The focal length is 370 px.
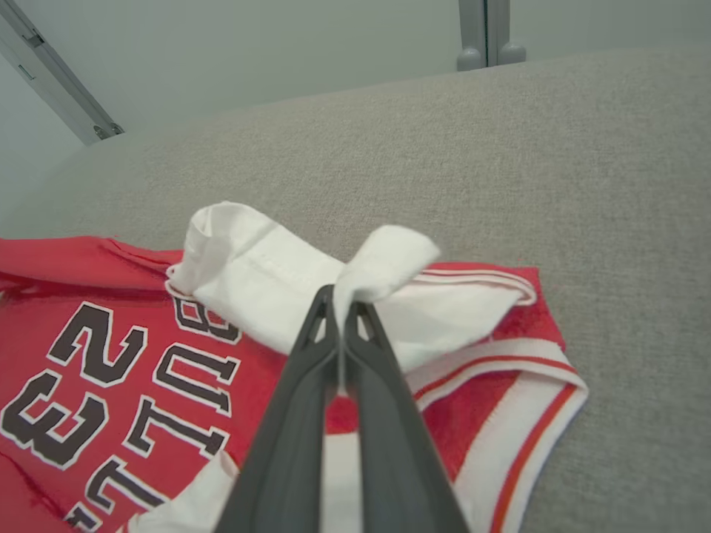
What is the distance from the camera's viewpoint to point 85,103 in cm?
93.6

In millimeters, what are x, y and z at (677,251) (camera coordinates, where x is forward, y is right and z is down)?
(163, 138, -7)

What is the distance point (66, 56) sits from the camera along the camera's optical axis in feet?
2.833

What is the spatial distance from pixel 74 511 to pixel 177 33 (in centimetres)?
87.7

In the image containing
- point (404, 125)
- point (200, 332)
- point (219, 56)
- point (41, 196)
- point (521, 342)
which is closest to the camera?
point (521, 342)

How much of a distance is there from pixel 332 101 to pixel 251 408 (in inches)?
11.78

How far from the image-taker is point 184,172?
13.58 inches

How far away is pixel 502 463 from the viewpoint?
12.7cm

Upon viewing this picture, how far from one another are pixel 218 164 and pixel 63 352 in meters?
0.199

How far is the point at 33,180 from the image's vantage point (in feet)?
2.632

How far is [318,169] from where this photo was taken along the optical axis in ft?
0.904

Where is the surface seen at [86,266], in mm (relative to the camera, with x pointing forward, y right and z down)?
(243, -191, 0)

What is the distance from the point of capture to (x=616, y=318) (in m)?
0.154

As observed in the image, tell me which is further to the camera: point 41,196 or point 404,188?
point 41,196

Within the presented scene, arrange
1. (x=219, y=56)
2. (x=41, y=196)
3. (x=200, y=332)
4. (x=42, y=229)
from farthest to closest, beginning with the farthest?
(x=219, y=56) → (x=41, y=196) → (x=42, y=229) → (x=200, y=332)

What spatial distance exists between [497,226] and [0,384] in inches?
13.17

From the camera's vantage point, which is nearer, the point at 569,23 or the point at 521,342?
the point at 521,342

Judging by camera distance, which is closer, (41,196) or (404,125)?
(404,125)

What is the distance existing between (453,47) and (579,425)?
2.150 ft

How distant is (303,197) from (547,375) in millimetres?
184

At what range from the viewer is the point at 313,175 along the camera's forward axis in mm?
273

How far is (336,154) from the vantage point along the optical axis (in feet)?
0.926

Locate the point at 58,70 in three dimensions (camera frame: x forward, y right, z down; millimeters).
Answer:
(861, -769, -509)
